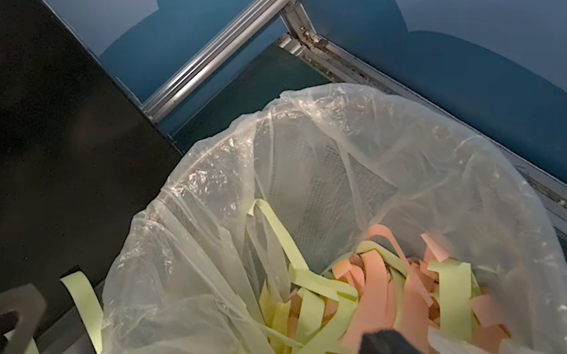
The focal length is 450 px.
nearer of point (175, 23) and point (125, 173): Point (125, 173)
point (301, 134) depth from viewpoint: 33.3 cm
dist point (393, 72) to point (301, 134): 37.9 cm
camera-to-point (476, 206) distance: 28.3 cm
